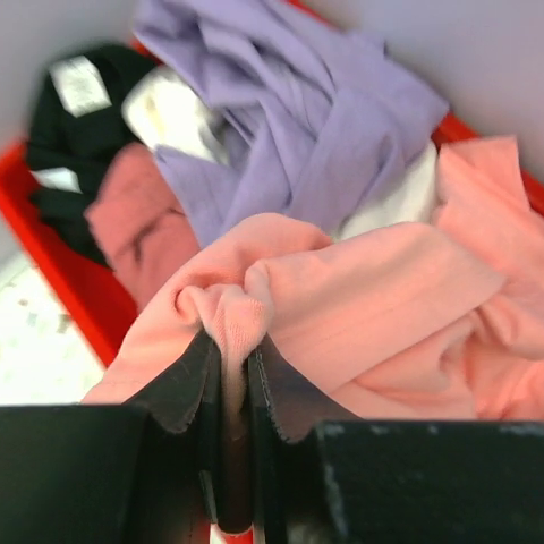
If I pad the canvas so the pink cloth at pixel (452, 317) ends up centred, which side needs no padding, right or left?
left

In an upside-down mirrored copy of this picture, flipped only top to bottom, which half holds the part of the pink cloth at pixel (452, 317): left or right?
right

